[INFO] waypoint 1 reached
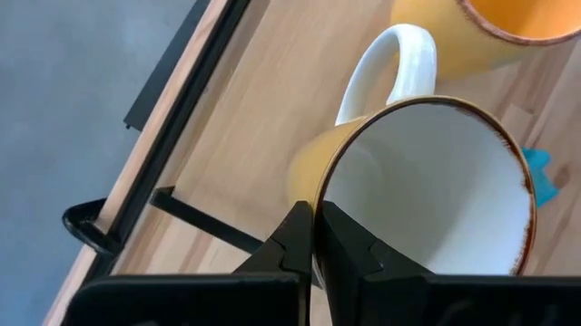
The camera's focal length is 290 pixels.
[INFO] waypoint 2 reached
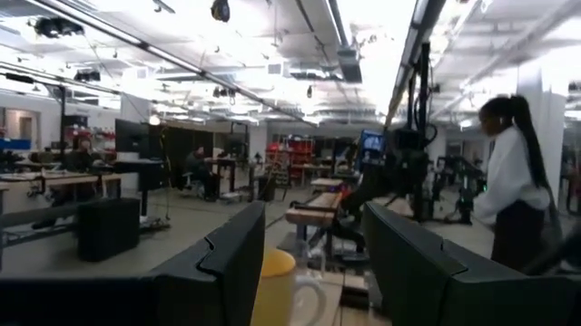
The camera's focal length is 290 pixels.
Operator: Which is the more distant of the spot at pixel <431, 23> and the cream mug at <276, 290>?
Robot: spot at pixel <431, 23>
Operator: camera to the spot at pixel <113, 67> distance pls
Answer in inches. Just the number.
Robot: 195.2
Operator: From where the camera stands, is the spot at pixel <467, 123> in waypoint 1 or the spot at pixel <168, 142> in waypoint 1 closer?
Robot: spot at pixel <467, 123> in waypoint 1
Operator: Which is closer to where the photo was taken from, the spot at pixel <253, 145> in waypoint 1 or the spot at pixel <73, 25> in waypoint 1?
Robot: spot at pixel <253, 145> in waypoint 1
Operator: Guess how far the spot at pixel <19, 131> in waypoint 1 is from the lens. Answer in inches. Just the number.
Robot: 45.7
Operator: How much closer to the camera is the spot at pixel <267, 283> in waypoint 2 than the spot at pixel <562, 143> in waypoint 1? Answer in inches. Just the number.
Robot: 5.0
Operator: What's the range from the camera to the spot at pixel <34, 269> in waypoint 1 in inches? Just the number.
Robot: 45.8
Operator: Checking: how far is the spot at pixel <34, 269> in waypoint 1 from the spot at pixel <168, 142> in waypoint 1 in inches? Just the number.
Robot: 50.1
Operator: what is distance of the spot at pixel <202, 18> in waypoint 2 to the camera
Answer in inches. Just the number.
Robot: 144.8
